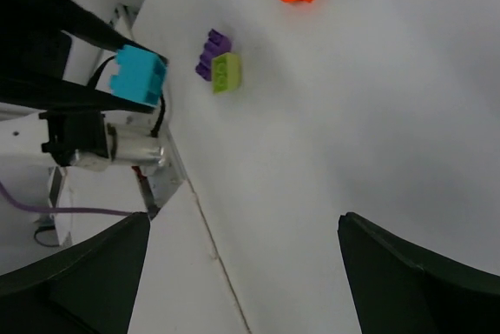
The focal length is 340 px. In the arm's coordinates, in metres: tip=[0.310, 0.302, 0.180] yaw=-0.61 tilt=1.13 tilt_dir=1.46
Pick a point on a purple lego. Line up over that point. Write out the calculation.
Purple lego: pixel (219, 44)
Where the gripper would land: (410, 204)
Offset right in the picture ≈ -0.222 m
Offset up in the picture ≈ 0.201 m
Picture right, in the arm's axes = (cos(yaw), sin(yaw)) = (cos(-0.61), sin(-0.61)) = (0.820, -0.573)
Picture up, in the arm's axes = (-sin(yaw), cos(yaw)) = (0.573, 0.820)
Move = offset right × picture right + offset up × picture up = -0.222 × (0.820, -0.573) + 0.201 × (0.573, 0.820) = (-0.067, 0.292) m
Target = tip + move = (0.310, 0.302) + (-0.067, 0.292) = (0.243, 0.594) m
Length of the move = √((-0.067)² + 0.292²) = 0.300 m
Lined up already (within 0.02 m)? 0.300 ≥ 0.02, so no
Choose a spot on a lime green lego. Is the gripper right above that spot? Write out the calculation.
Lime green lego: pixel (226, 65)
Where the gripper would land: (410, 204)
Offset right in the picture ≈ -0.204 m
Offset up in the picture ≈ 0.168 m
Picture right, in the arm's axes = (cos(yaw), sin(yaw)) = (cos(-0.61), sin(-0.61)) = (0.820, -0.573)
Picture up, in the arm's axes = (-sin(yaw), cos(yaw)) = (0.573, 0.820)
Move = offset right × picture right + offset up × picture up = -0.204 × (0.820, -0.573) + 0.168 × (0.573, 0.820) = (-0.071, 0.255) m
Target = tip + move = (0.310, 0.302) + (-0.071, 0.255) = (0.239, 0.557) m
Length of the move = √((-0.071)² + 0.255²) = 0.265 m
Lined up (within 0.02 m)? 0.265 ≥ 0.02, so no
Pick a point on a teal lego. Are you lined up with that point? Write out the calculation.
Teal lego: pixel (137, 83)
Where the gripper would land: (410, 204)
Offset right in the picture ≈ -0.086 m
Offset up in the picture ≈ 0.079 m
Picture right, in the arm's axes = (cos(yaw), sin(yaw)) = (cos(-0.61), sin(-0.61)) = (0.820, -0.573)
Picture up, in the arm's axes = (-sin(yaw), cos(yaw)) = (0.573, 0.820)
Move = offset right × picture right + offset up × picture up = -0.086 × (0.820, -0.573) + 0.079 × (0.573, 0.820) = (-0.025, 0.114) m
Target = tip + move = (0.310, 0.302) + (-0.025, 0.114) = (0.285, 0.416) m
Length of the move = √((-0.025)² + 0.114²) = 0.117 m
Lined up (within 0.02 m)? 0.117 ≥ 0.02, so no
